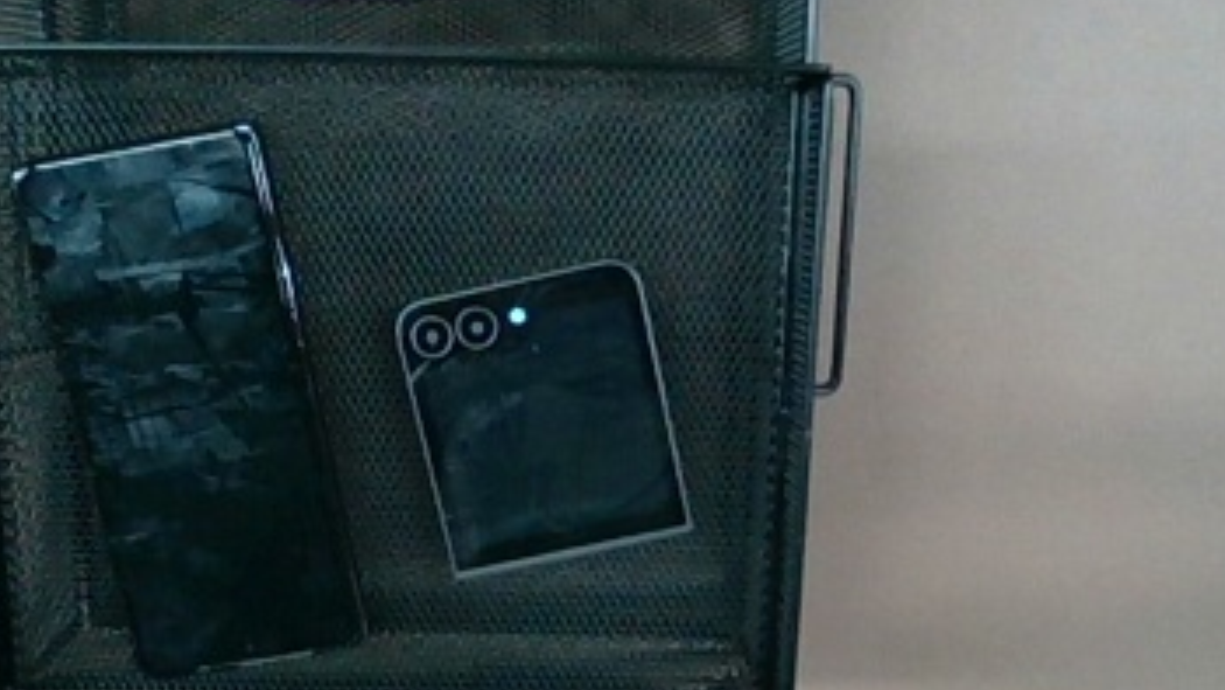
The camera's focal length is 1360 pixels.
**Question:** Set the gripper width for the phone located at column 169, row 285: how wide is it in cm? Digits only.
**Answer:** 6.8

**Question:** length the phone located at column 169, row 285 please
Measure in cm. Digits only.
**Answer:** 15.4

**Question:** How far away from the viewer does the phone located at column 169, row 285 sit in cm? Digits only.
**Answer:** 38.7

